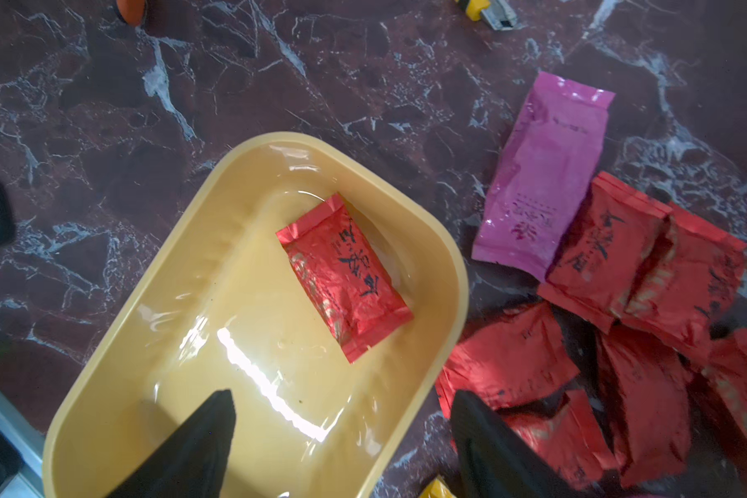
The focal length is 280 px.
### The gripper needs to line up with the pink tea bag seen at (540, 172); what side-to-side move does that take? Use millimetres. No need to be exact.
Roughly 138 mm to the right for the pink tea bag.

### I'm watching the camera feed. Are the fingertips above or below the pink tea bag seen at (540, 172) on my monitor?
The fingertips appear below the pink tea bag seen at (540, 172) in the photo.

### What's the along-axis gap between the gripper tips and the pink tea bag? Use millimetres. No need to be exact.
About 135 mm along the axis.

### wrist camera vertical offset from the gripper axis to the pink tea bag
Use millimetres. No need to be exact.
Nudge it 43 mm up.

